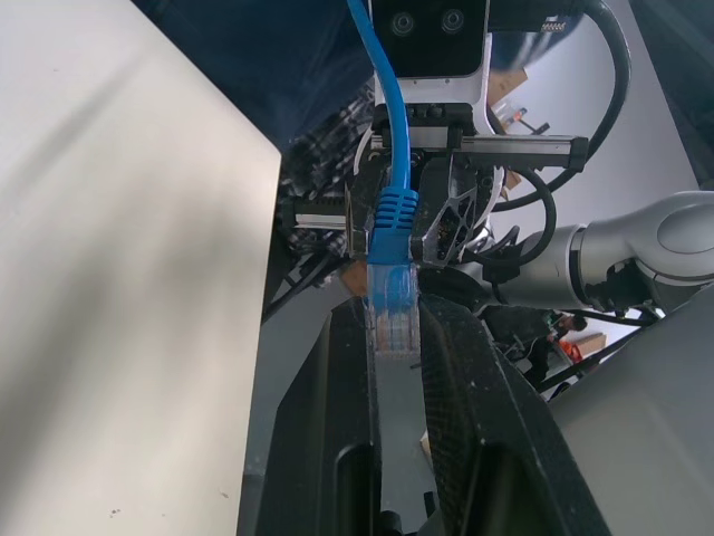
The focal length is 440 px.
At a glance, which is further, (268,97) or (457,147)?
(268,97)

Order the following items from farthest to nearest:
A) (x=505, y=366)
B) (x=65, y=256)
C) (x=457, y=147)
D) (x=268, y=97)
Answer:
(x=268, y=97), (x=65, y=256), (x=457, y=147), (x=505, y=366)

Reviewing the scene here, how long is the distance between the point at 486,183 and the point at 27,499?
0.666 feet

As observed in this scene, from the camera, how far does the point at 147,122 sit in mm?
365

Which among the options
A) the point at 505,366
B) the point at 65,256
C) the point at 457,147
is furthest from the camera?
the point at 65,256

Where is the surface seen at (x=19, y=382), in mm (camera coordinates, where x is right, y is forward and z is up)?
(-131, 169, -44)

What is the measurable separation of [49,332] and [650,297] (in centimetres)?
33.5

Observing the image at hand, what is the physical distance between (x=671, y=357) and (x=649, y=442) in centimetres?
4.7

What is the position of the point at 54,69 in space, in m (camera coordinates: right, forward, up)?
(-0.210, 0.301, 0.139)

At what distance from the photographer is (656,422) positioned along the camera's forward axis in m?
0.23

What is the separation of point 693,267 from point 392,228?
244 mm

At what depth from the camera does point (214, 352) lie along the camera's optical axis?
0.872ft

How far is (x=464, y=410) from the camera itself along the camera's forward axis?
0.204 ft

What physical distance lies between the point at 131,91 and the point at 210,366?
26.2 centimetres

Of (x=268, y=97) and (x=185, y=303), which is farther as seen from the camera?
(x=268, y=97)

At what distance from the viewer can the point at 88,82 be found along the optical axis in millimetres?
326

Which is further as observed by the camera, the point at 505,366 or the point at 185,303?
the point at 185,303

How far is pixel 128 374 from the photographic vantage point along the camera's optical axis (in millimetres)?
210

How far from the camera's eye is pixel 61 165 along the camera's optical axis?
25.5 centimetres

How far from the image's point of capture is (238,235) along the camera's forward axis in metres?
0.38

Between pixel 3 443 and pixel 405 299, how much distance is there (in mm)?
158

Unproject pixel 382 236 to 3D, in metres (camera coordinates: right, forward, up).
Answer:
(0.006, 0.103, 0.008)

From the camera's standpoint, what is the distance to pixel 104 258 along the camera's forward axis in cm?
24.0
